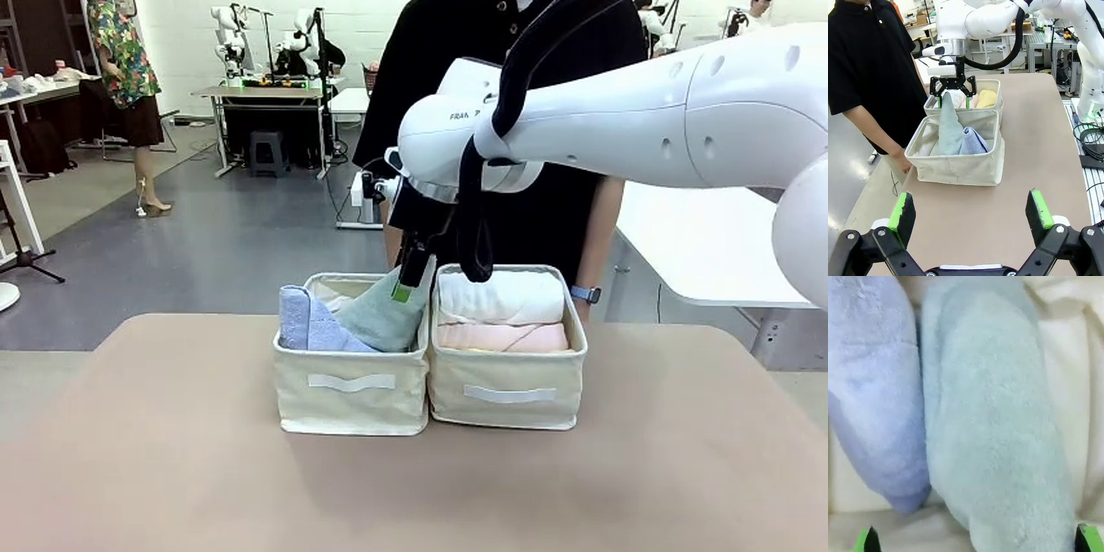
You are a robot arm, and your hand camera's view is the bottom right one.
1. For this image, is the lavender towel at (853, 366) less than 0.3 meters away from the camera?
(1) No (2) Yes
2
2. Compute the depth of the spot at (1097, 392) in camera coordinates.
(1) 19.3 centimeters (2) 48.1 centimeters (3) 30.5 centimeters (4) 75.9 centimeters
3
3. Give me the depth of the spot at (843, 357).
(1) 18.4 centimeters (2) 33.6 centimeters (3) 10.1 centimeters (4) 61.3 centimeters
1
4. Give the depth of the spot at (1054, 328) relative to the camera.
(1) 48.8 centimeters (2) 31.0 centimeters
2
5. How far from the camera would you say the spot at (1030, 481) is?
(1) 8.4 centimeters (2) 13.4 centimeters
2
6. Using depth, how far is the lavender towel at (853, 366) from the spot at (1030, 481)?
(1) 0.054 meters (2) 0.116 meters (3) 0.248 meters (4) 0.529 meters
2
